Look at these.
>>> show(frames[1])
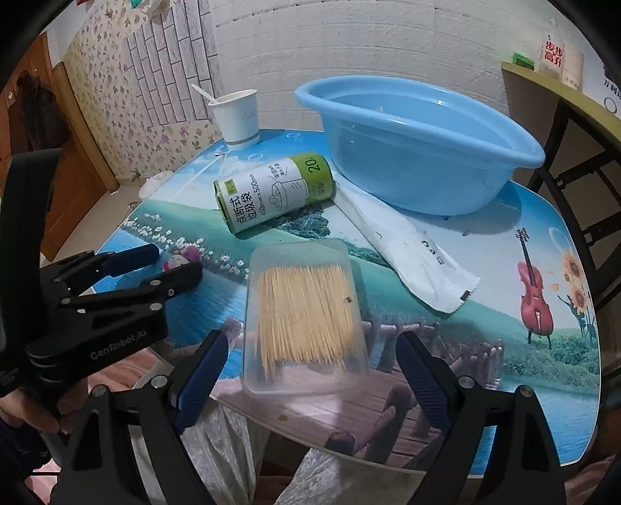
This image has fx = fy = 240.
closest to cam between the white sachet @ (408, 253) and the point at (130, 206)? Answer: the white sachet @ (408, 253)
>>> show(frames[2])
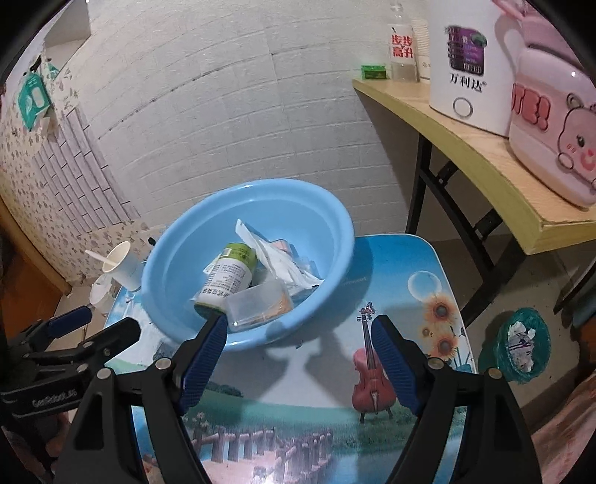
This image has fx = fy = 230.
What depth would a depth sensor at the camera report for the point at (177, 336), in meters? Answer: 0.168 m
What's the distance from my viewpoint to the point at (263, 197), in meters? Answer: 0.330 m
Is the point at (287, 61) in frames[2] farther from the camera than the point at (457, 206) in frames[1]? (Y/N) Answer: Y
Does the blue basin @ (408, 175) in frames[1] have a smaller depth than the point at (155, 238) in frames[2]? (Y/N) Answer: Y
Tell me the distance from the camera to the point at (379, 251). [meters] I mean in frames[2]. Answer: 0.320 m
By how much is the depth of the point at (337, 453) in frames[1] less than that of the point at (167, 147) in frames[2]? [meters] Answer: 0.488 m
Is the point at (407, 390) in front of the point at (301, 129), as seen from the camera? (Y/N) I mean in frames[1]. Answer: Y
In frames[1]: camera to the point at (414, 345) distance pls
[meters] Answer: 0.092 m
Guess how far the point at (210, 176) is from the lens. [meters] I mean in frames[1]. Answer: 0.272 m
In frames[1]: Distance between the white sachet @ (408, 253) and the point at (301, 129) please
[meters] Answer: 0.740 m
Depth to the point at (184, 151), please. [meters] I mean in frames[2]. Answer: 0.603 m
